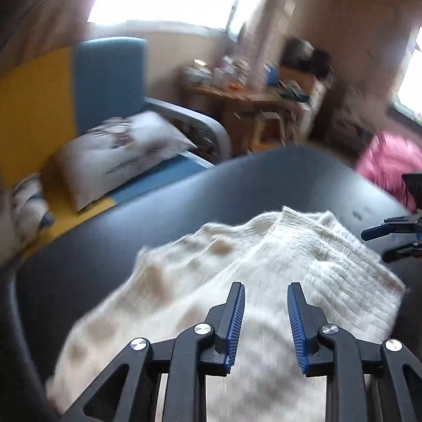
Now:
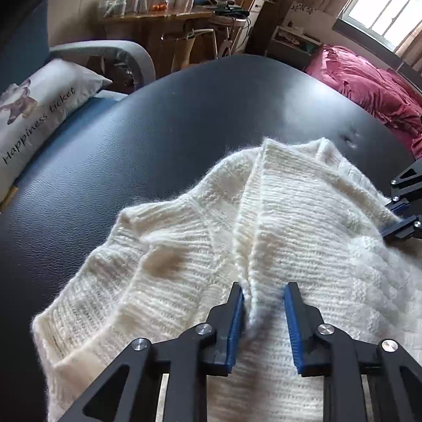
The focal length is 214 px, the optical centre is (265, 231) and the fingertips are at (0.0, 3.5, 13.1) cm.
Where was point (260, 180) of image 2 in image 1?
[276, 226]
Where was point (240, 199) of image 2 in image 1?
[265, 234]
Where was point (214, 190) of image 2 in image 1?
[253, 227]
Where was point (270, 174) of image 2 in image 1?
[282, 225]
